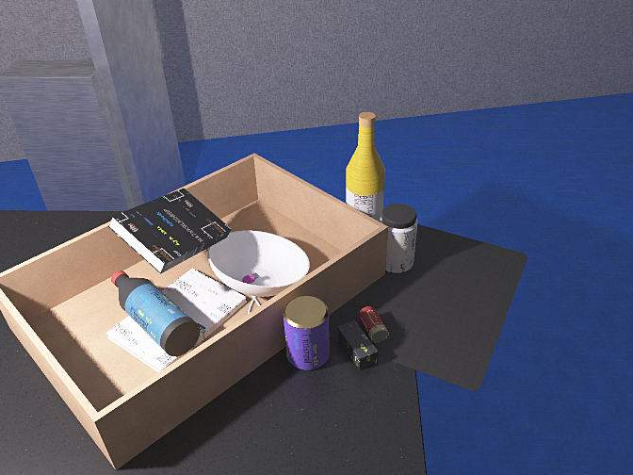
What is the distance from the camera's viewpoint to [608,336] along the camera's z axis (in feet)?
7.128

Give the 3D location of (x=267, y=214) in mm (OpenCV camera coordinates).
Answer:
(-114, -53, 1338)

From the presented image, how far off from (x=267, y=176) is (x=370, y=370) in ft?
1.745

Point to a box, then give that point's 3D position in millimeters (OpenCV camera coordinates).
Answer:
(357,344), at (70, 182, 989)

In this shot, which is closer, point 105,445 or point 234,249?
point 105,445

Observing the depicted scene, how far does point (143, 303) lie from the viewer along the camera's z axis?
1.004 metres

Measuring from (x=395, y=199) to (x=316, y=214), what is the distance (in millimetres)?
1735

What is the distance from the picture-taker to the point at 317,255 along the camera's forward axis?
3.990ft

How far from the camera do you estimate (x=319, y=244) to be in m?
1.246

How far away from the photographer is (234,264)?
3.806 ft

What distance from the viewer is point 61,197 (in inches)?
89.65

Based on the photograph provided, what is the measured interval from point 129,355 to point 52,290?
0.716 ft

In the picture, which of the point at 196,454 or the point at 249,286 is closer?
the point at 196,454

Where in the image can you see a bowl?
(258, 259)

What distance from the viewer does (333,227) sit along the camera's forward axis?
1.210 m

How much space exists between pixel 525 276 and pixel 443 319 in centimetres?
152.1

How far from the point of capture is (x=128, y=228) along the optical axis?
3.301ft

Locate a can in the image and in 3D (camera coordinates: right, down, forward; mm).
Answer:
[306,332], at (-16, 150, 922)

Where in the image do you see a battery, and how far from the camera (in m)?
[373,324], 1.020 m

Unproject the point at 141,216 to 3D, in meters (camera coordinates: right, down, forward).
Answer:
(-0.314, -0.038, 1.045)

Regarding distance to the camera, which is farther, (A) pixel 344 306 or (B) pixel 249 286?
(A) pixel 344 306
